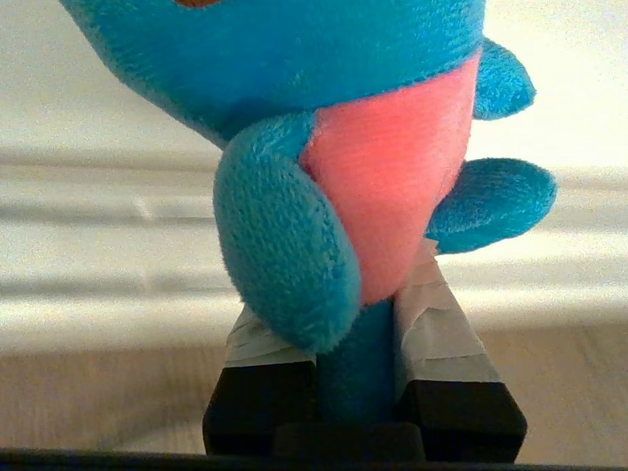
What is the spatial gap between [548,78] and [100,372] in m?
0.380

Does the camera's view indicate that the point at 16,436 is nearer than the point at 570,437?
Yes

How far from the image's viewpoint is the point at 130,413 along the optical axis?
0.296 meters

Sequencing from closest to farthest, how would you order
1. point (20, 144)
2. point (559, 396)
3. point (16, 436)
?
point (20, 144)
point (16, 436)
point (559, 396)

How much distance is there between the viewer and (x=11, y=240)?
22.2 cm

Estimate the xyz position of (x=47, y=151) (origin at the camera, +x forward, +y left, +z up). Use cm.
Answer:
(22.2, 14.1, 4.5)

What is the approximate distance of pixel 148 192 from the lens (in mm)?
239

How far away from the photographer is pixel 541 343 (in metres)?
0.395

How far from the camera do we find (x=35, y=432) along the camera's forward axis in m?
0.279

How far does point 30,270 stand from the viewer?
22.5cm

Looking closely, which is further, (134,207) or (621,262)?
(621,262)

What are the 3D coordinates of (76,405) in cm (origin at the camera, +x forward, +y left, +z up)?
(28.7, 16.4, -11.7)

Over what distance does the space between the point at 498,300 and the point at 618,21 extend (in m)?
0.234

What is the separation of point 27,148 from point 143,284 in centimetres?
9.3

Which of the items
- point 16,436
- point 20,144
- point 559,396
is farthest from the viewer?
point 559,396

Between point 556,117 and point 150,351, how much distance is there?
0.336 m

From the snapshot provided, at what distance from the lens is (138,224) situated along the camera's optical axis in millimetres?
240

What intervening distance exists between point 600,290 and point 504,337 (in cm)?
8.6

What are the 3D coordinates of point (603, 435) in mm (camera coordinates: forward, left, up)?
(413, -279, -193)

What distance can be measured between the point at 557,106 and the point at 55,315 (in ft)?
1.173

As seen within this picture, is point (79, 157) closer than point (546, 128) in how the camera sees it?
Yes

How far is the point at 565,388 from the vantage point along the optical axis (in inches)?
15.85

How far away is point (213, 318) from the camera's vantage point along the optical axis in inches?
9.99
